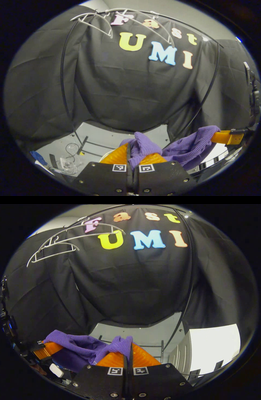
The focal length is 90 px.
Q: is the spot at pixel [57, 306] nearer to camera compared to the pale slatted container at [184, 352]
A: No.
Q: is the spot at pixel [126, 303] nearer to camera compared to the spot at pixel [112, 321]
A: Yes.
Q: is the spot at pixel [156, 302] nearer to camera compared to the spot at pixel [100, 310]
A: Yes.
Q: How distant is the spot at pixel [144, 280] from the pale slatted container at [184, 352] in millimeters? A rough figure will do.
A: 873
